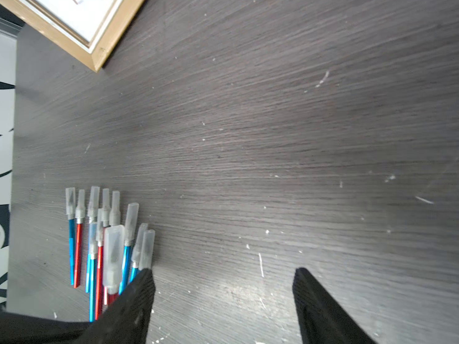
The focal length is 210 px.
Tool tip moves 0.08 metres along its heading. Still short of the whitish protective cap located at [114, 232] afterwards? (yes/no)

yes

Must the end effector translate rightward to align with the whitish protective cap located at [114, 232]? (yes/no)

no

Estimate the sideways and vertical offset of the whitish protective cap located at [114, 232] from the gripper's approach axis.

0.137 metres left, 0.096 metres down

